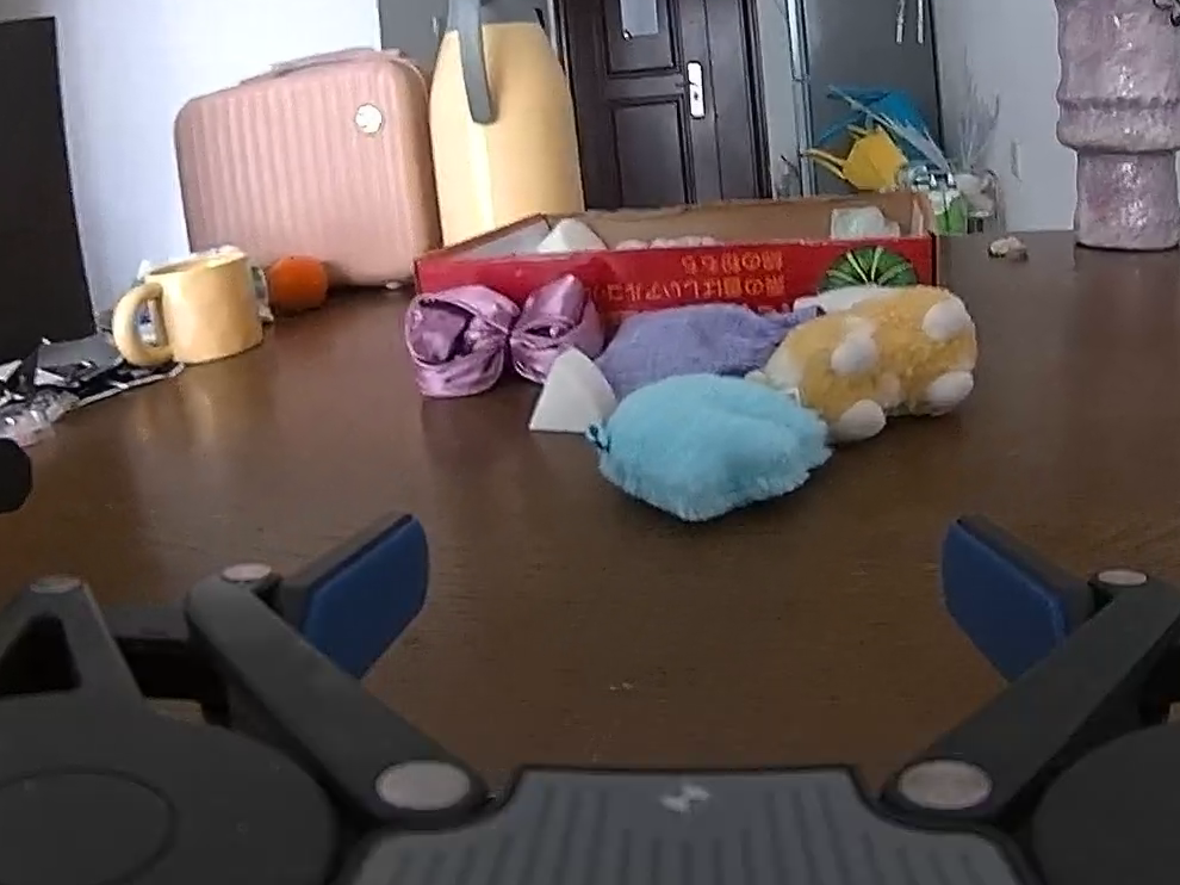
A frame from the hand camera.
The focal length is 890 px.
Sorting items by how far they are from the camera, closest first, does the tall yellow jug come after the blue plush at pixel (702,447)?
Answer: yes
If a tracker's offset is estimated x minus true x (rightward positive), and it put the estimate on the yellow plush at pixel (901,351) when the truth was the blue plush at pixel (702,447), is the offset negative or positive?
Answer: positive
If you number the objects in this photo along a horizontal line so that the blue plush at pixel (702,447) gets a smaller number than the tall yellow jug, do you start counting from the left or right?
Answer: right
If I tell you to grab whichever is farther left in the image, which do you take, the tall yellow jug or the yellow plush at pixel (901,351)?
Answer: the tall yellow jug
Sliding a ruler held flat across the picture from its bottom edge upward, which of the tall yellow jug or the yellow plush at pixel (901,351) does the ruler reach first?
Answer: the yellow plush
